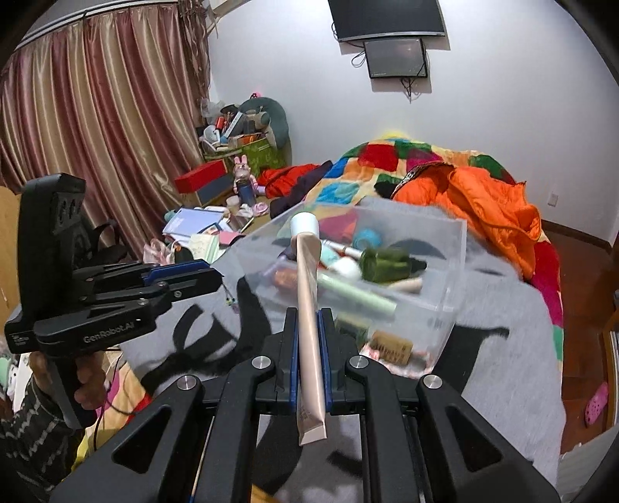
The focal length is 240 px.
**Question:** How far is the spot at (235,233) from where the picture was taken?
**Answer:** 0.919 m

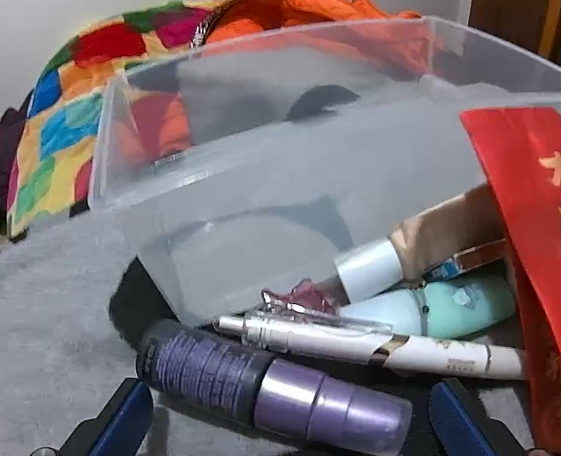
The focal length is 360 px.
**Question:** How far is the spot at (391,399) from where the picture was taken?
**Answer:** 0.094 m

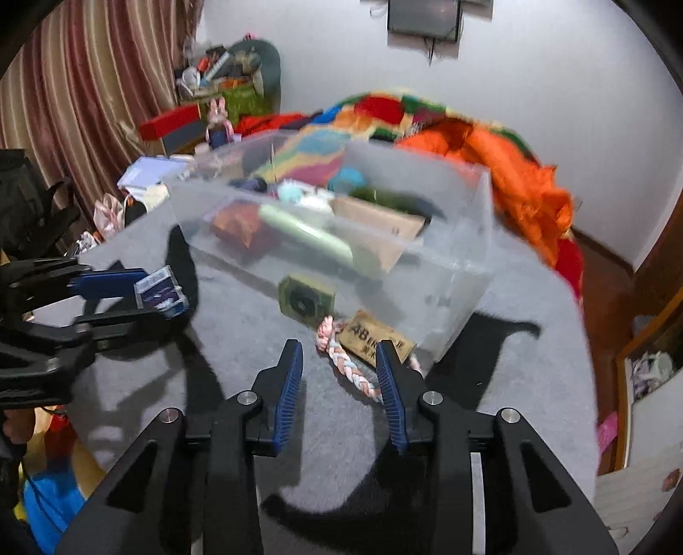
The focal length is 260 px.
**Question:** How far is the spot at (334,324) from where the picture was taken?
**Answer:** 0.160 m

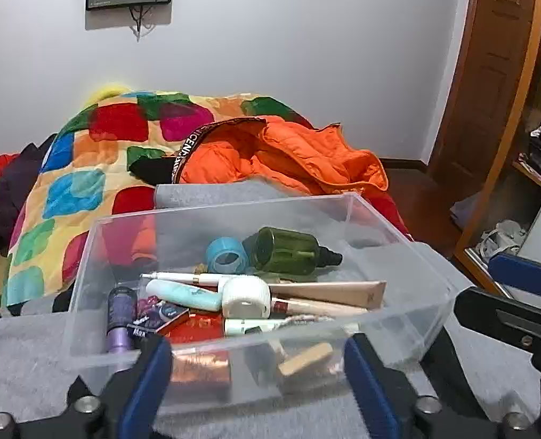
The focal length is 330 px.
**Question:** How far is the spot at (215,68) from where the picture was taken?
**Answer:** 1.575 m

